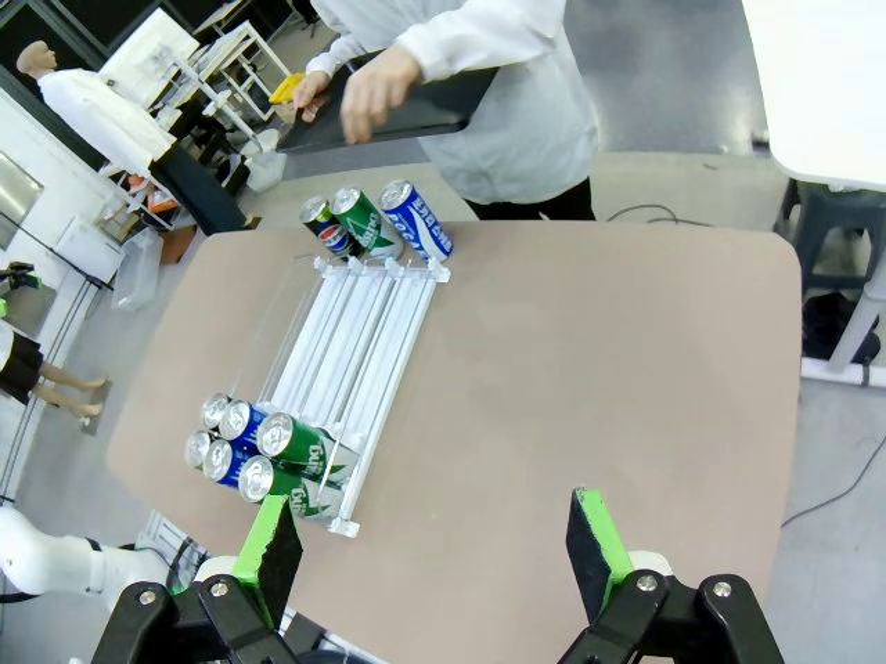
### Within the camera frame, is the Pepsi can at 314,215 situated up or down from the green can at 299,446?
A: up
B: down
A

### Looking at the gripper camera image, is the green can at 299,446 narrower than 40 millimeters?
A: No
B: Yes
A

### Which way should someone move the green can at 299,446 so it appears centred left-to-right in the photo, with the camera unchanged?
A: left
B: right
B

